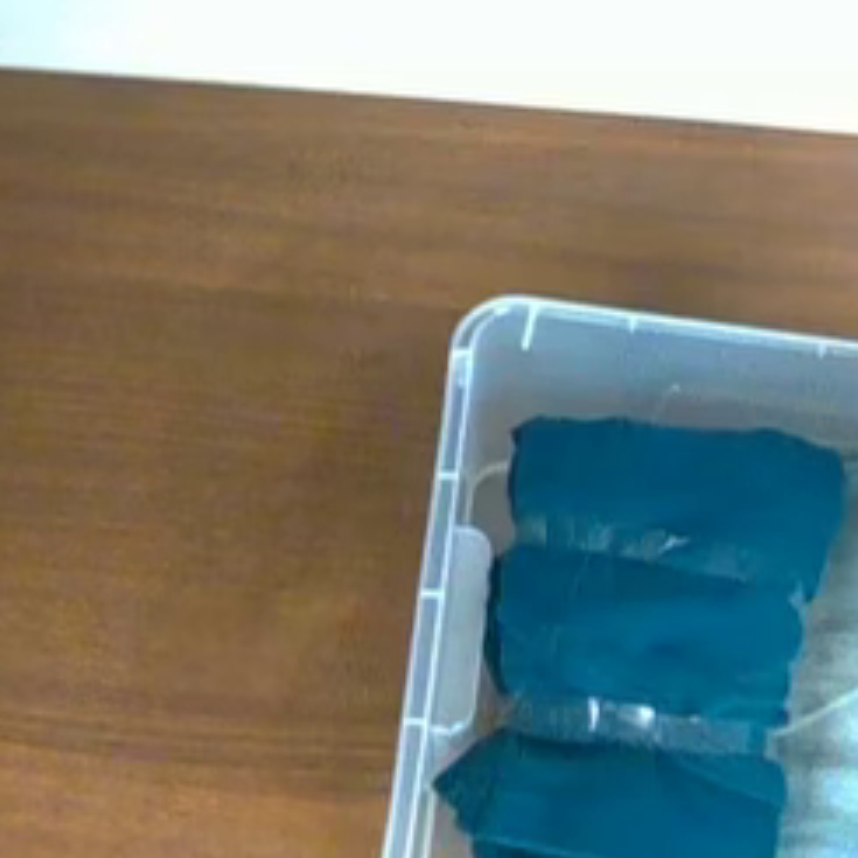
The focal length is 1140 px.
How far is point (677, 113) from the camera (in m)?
0.693
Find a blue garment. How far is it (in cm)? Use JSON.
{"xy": [639, 831], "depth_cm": 42.8}
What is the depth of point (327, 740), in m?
0.555
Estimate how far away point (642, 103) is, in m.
0.690
